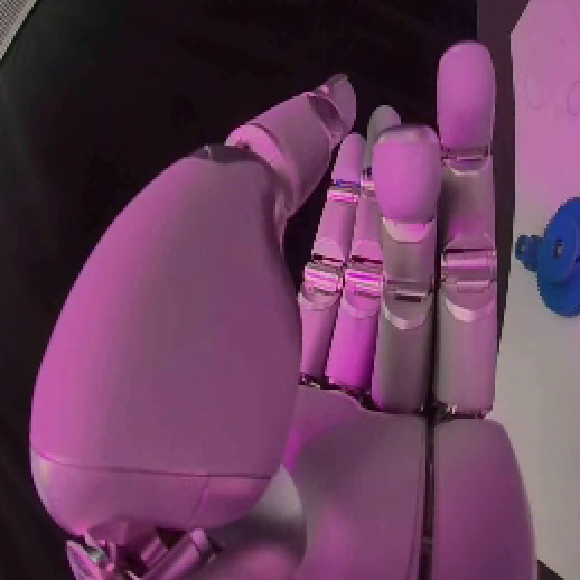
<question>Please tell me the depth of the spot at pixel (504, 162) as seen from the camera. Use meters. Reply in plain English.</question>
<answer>Along the camera's viewing axis, the spot at pixel (504, 162) is 0.251m out.</answer>
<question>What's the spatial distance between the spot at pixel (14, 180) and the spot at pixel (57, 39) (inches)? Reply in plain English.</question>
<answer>The segment joining the spot at pixel (14, 180) and the spot at pixel (57, 39) has a length of 18.1in.</answer>
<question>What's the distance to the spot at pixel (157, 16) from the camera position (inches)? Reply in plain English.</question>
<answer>The camera is separated from the spot at pixel (157, 16) by 27.1in.</answer>
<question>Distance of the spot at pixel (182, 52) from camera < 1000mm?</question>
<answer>yep</answer>
